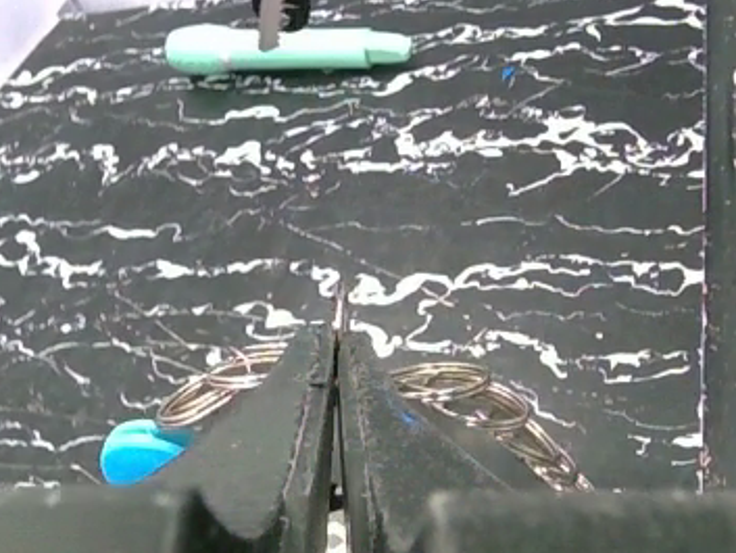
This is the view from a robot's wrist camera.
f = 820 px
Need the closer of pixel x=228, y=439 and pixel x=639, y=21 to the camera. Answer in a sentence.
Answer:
The nearer one is pixel x=228, y=439.
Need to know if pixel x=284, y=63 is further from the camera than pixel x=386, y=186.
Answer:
yes
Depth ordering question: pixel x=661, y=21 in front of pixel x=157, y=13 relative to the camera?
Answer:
yes
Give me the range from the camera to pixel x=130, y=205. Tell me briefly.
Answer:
Estimated at 0.660 meters.
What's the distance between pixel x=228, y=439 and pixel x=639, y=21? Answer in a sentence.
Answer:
My estimate is 0.634 meters.
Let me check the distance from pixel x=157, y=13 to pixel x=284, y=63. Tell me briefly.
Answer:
Looks like 0.251 meters.
